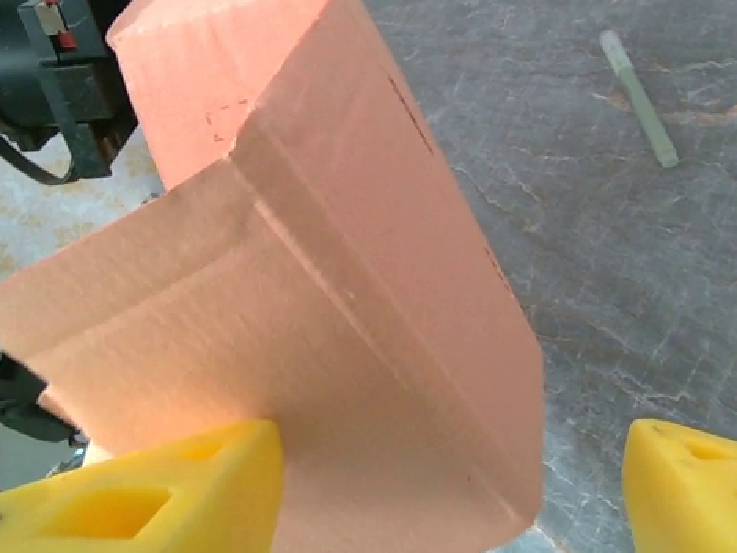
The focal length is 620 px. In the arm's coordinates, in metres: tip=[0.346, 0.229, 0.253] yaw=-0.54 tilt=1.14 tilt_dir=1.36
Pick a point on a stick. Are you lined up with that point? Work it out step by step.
Stick: at (637, 99)
Spot straight below the gripper: (453, 449)
Gap right in the image ≈ -0.009 m, ignoring height (the point only appears right of the landing spot because of the viewpoint)
Gap up in the image ≈ 0.252 m
Image right, in the arm's axes = (cos(yaw), sin(yaw)) = (cos(-0.54), sin(-0.54)) = (0.858, -0.514)
Image up, in the arm's axes = (-sin(yaw), cos(yaw)) = (0.514, 0.858)
Move = gap right · image right + gap up · image up = -0.009 · (0.858, -0.514) + 0.252 · (0.514, 0.858) = (0.122, 0.221) m
New position = tip + move = (0.346, 0.229) + (0.122, 0.221) = (0.468, 0.450) m
Distance to move = √(0.122² + 0.221²) = 0.252 m
Lined up (within 0.02 m)? 0.252 ≥ 0.02, so no
